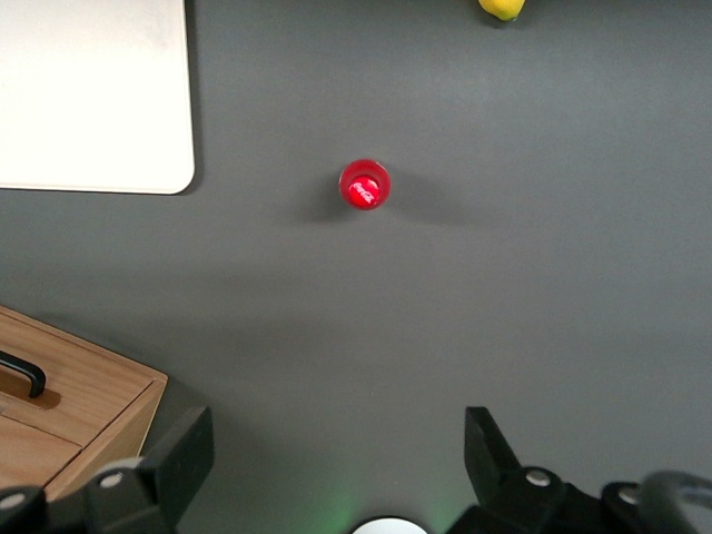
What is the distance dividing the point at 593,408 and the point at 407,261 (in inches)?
13.95

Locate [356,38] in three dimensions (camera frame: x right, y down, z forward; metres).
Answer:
(-0.005, -0.267, 0.496)

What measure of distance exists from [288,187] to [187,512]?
0.538 meters

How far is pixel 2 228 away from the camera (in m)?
0.558

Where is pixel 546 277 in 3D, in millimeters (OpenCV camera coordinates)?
(247, 13, 569)

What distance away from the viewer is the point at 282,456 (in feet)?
2.113

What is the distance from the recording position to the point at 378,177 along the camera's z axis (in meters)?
0.372

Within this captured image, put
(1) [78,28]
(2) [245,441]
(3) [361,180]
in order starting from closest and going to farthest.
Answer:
(3) [361,180] < (1) [78,28] < (2) [245,441]

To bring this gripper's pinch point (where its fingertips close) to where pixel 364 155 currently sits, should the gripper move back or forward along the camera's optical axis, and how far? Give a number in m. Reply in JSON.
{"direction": "forward", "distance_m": 0.375}

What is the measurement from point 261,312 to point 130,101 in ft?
1.008

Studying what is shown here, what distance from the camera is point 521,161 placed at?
1.742ft

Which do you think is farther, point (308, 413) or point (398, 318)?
point (308, 413)

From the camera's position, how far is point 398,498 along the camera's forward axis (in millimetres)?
663

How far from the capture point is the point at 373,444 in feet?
2.090

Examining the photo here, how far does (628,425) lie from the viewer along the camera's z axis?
62.7 centimetres

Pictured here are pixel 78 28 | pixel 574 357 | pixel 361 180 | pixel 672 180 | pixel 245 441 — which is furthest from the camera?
pixel 245 441

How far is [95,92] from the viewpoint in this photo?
514mm

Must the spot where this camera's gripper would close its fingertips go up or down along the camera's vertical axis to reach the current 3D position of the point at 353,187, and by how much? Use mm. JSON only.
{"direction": "up", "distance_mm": 120}

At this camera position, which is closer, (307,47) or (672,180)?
(307,47)

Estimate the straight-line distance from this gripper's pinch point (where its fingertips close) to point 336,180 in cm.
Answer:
41.8

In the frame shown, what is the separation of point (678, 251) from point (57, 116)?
0.808 meters

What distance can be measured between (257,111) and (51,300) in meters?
0.386

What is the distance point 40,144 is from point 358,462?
610 millimetres

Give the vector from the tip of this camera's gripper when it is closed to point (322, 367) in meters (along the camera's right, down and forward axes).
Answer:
(-0.045, 0.088, 0.450)

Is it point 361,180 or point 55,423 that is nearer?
point 361,180

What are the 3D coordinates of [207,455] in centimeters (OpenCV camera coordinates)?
(-5.0, 6.2, 13.9)

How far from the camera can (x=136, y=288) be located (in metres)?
0.578
